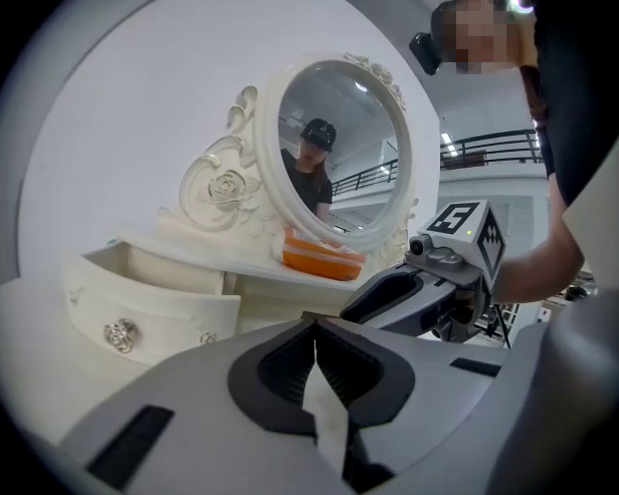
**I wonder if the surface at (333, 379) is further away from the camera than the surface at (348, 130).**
no

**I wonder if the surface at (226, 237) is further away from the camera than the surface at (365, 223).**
no

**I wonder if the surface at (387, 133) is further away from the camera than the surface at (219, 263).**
yes

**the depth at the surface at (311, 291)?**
~35.5 cm

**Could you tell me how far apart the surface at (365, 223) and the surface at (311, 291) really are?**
~25.4 cm

